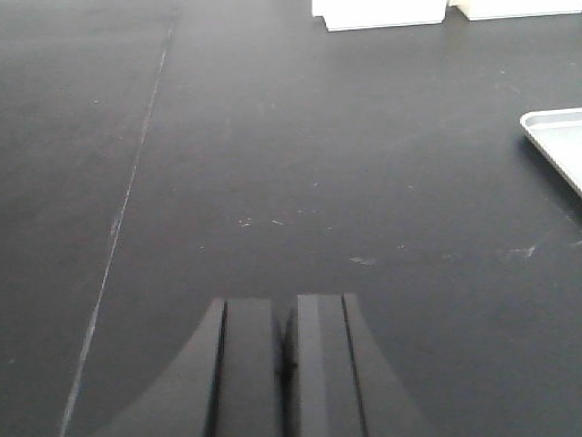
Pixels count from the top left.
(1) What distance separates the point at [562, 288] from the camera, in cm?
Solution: 30.2 cm
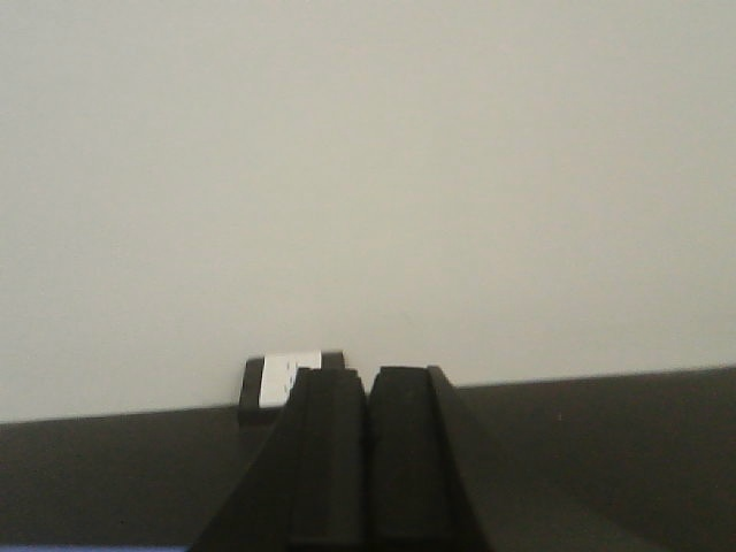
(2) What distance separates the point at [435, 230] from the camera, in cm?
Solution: 86.4 cm
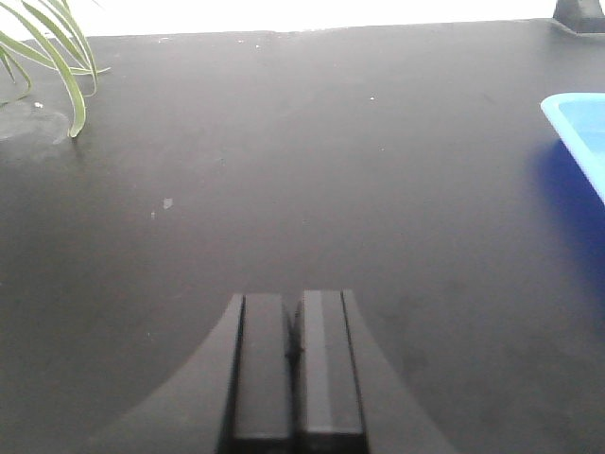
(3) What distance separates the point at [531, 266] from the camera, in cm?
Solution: 31.2 cm
